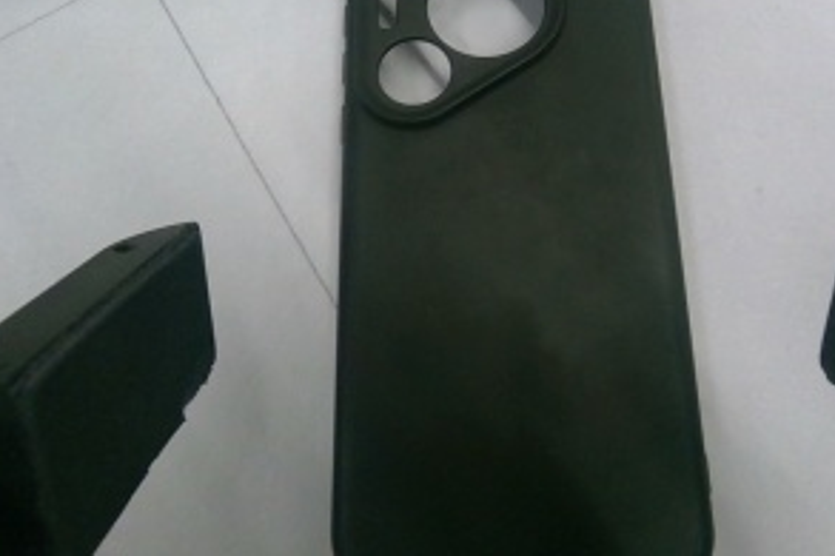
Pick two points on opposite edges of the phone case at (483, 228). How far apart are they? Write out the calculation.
Real span ≈ 7.7 cm
Edges: (340, 228), (676, 228)
Span in the image = 676 - 340 = 336 px
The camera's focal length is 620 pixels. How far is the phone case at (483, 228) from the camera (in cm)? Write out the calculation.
Depth = focal length × real span / span in the image = 620 × 7.7 / 336 = 14.2 cm
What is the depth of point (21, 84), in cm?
16.4
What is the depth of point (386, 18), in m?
0.158
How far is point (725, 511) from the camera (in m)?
0.133
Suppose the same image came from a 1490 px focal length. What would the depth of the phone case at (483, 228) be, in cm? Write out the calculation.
Depth = focal length × real span / span in the image = 1490 × 7.7 / 336 = 34.1 cm
